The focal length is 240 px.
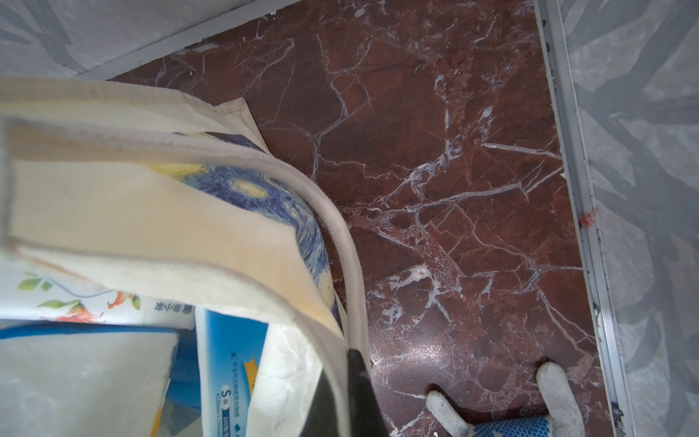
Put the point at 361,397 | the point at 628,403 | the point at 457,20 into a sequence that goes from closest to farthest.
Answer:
the point at 361,397 → the point at 457,20 → the point at 628,403

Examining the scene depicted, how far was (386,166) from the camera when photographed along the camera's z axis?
0.296 meters

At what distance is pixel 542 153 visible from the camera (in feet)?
0.897

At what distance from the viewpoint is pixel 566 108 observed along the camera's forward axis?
0.308 metres

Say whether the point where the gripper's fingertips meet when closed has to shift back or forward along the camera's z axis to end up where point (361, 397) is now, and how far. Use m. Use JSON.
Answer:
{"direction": "back", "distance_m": 0.026}

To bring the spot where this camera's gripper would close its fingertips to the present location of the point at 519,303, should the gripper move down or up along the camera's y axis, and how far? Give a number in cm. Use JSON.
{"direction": "down", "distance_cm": 4.1}

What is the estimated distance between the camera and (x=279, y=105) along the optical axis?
30.5 centimetres

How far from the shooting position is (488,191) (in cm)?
28.4

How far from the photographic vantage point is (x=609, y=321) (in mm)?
322

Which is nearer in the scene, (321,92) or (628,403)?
(321,92)

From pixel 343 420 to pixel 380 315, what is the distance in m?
0.258

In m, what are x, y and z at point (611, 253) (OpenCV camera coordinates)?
(0.338, 0.039, 0.307)

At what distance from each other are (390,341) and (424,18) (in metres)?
0.360

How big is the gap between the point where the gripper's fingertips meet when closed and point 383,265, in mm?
217

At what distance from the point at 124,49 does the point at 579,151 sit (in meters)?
0.608

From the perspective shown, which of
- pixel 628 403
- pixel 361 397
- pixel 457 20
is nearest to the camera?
pixel 361 397

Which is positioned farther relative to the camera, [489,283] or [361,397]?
[489,283]

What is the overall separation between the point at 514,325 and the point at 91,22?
60.6 cm

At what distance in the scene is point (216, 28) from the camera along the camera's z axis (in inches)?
12.12

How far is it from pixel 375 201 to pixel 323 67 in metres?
0.163

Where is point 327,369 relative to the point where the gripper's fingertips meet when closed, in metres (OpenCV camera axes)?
(-0.005, -0.006, -0.016)

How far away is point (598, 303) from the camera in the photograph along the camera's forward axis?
0.322 m

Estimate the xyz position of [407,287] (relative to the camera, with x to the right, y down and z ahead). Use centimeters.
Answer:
(8.2, 7.9, 30.5)

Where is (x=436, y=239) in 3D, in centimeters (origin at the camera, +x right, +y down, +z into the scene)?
(11.3, 2.2, 29.6)

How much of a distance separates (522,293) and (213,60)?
0.463 m

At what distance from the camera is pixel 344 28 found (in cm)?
28.8

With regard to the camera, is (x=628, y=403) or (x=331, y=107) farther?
(x=628, y=403)
